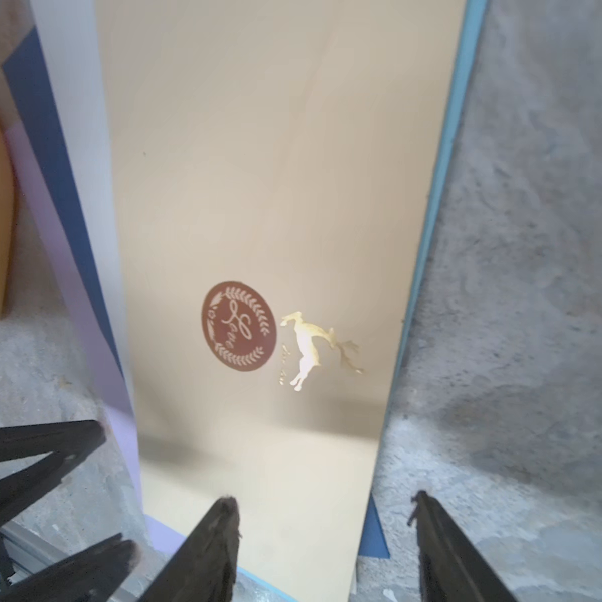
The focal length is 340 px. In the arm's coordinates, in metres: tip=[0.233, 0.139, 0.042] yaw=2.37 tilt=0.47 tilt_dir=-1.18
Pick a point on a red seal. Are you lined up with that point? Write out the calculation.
Red seal: at (239, 324)
Where the gripper would land: (362, 441)
Error right in the image: about -0.051 m
Error up in the image: about 0.035 m
Image right, in the arm's axes = (cos(yaw), sin(yaw)) = (cos(2.37), sin(2.37)) = (-0.717, 0.697)
Image up, in the arm's axes = (-sin(yaw), cos(yaw)) = (-0.697, -0.717)
Move = error right * image right + error up * image up = -0.051 * (-0.717, 0.697) + 0.035 * (-0.697, -0.717) = (0.012, -0.061) m
Target = tip + move = (0.233, 0.139) + (0.012, -0.061) = (0.245, 0.078) m
Distance to move = sqrt(0.012^2 + (-0.061)^2) = 0.062 m
Lined up (within 0.02 m)? 0.062 >= 0.02, so no
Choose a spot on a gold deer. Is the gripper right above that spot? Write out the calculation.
Gold deer: at (305, 331)
Where the gripper would land: (362, 441)
Error right in the image: about -0.022 m
Error up in the image: about 0.037 m
Image right, in the arm's axes = (cos(yaw), sin(yaw)) = (cos(2.37), sin(2.37)) = (-0.717, 0.697)
Image up, in the arm's axes = (-sin(yaw), cos(yaw)) = (-0.697, -0.717)
Move = error right * image right + error up * image up = -0.022 * (-0.717, 0.697) + 0.037 * (-0.697, -0.717) = (-0.010, -0.042) m
Target = tip + move = (0.233, 0.139) + (-0.010, -0.042) = (0.223, 0.097) m
Distance to move = sqrt((-0.010)^2 + (-0.042)^2) = 0.043 m
Lined up (within 0.02 m)? 0.043 >= 0.02, so no
